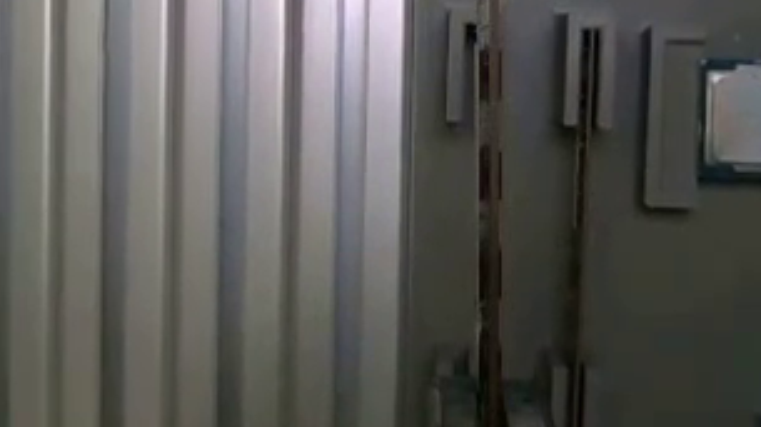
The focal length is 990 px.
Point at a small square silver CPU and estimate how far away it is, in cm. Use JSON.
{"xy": [754, 103], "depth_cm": 30.9}
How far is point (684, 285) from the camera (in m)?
0.323
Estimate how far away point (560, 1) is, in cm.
32.1
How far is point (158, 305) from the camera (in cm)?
33.2
